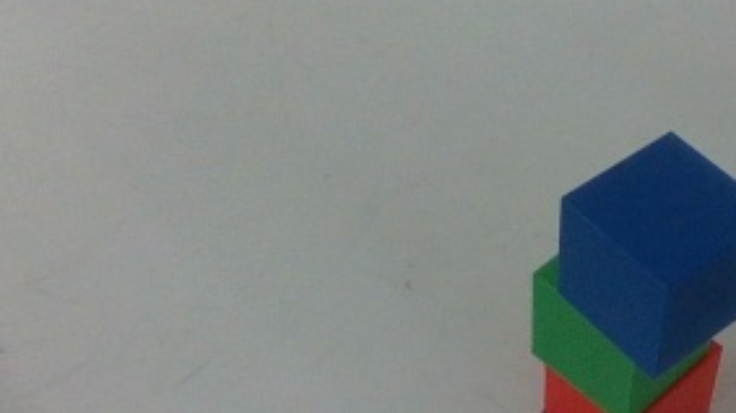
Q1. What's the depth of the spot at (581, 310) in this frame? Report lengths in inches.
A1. 16.1 in.

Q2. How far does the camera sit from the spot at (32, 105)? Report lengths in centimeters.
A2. 64.4 cm.

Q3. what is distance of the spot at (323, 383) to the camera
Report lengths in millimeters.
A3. 509 mm.

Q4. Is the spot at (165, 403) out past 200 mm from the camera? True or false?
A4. True.

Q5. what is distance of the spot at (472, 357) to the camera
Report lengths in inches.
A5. 20.2 in.

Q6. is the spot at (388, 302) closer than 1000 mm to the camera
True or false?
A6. True.

